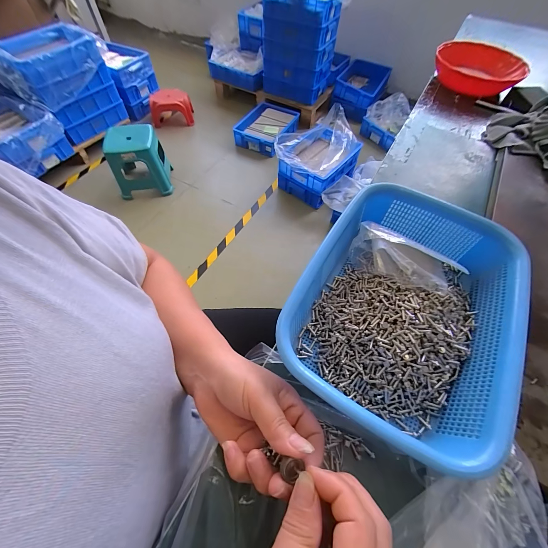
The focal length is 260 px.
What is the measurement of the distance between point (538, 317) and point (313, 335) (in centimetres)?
27.3

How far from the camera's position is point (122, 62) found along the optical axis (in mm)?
1812

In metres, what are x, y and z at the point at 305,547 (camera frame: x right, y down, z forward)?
(0.019, 0.164, 0.153)

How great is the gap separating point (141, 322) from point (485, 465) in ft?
0.974

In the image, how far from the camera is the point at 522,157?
470 mm

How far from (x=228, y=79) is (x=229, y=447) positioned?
2501mm

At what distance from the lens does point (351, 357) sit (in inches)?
10.96

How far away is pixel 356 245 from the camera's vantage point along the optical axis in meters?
0.335

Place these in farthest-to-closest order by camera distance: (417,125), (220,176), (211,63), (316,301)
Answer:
1. (211,63)
2. (220,176)
3. (417,125)
4. (316,301)

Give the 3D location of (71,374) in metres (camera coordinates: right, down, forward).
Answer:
(-0.127, 0.063, 0.160)

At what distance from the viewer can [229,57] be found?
2.009 meters

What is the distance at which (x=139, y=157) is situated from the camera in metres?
1.323

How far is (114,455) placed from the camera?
17.5cm

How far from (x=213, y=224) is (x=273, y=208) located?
0.356 metres

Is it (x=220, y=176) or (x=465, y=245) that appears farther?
(x=220, y=176)

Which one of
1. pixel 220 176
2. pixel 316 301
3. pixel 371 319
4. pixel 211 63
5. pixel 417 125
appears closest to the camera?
pixel 371 319

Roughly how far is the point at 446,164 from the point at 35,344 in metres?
0.629

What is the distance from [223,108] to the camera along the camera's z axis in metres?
1.900

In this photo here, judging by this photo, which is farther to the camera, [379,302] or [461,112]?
[461,112]

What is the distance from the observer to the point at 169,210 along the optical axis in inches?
59.69

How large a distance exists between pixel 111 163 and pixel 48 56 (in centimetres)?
59.4

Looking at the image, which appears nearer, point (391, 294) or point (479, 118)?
point (391, 294)

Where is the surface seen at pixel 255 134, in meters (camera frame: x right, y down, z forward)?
(-0.120, -0.910, 1.664)
